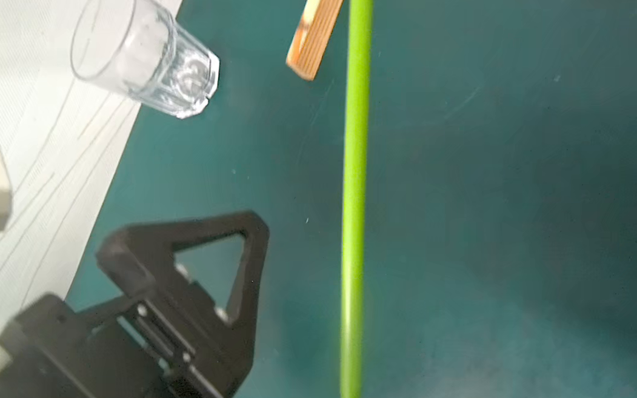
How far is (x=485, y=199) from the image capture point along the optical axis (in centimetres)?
23.0

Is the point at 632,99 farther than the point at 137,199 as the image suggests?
No

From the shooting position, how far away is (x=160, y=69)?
1.117 feet

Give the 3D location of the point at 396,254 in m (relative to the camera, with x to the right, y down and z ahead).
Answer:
(0.050, 0.032, 0.251)

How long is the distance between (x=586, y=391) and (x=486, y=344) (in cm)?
4.7

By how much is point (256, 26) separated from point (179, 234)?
0.911 ft

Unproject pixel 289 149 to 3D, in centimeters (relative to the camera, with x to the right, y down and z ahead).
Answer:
(-2.1, -3.6, 32.2)

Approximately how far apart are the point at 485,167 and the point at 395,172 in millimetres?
57

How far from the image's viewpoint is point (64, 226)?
48.3cm

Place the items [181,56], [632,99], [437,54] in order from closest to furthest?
1. [632,99]
2. [437,54]
3. [181,56]

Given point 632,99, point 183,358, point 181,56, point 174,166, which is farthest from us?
point 174,166

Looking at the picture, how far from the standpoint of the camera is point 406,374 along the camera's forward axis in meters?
0.229

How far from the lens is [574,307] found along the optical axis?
0.633 feet

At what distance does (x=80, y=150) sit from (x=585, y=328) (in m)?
0.491

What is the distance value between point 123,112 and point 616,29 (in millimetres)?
468

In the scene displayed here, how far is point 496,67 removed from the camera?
24.6 centimetres

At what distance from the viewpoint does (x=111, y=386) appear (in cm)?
13.4

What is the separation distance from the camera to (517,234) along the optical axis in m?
0.216

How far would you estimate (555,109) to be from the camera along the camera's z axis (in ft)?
0.727

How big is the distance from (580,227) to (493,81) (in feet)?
0.314

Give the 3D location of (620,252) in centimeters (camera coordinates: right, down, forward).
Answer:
(14.6, 2.4, 18.8)

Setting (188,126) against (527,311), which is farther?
(188,126)

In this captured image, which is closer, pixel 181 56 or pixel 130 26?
pixel 130 26
